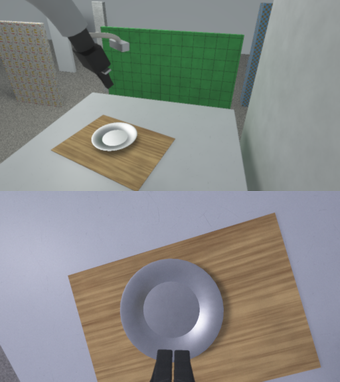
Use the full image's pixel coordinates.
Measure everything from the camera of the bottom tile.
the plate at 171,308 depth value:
319 millimetres
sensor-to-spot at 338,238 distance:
307 millimetres
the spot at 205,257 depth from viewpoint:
319 millimetres
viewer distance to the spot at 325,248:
308 millimetres
